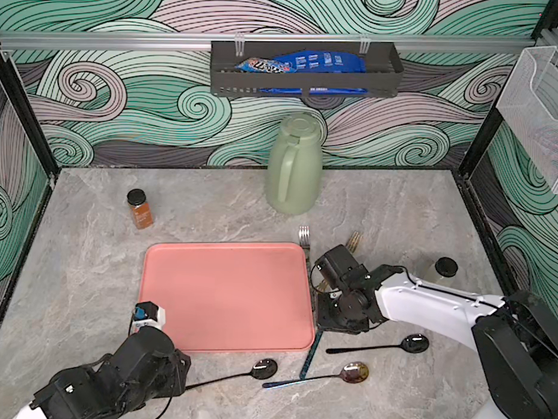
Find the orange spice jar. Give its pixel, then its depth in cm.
(142, 215), 106.3 cm
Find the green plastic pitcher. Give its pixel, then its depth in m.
(295, 167), 0.977 m
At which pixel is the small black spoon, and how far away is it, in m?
(413, 344), 0.873 m
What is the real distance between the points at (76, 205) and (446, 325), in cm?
93.5
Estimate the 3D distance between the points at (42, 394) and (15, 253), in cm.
66.2
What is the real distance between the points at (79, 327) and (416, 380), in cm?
70.4
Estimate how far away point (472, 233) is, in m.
1.103
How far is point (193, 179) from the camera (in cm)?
121.8
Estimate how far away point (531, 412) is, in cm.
45.8
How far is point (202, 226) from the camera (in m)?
1.111
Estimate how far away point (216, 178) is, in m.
1.219
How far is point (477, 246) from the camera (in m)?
1.079
